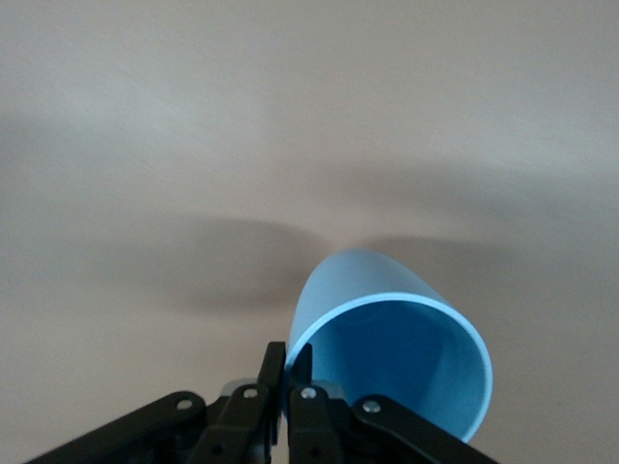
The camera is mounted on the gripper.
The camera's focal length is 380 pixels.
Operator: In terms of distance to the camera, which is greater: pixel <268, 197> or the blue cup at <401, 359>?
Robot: Pixel <268, 197>.
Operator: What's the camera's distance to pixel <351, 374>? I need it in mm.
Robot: Roughly 214 mm.
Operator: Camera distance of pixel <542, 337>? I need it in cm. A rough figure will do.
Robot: Roughly 31 cm.
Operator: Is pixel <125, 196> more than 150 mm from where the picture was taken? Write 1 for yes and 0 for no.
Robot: 1
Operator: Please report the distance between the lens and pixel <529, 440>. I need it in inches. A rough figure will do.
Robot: Roughly 13 in.
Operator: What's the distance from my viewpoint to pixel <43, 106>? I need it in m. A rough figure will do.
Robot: Roughly 0.27 m.
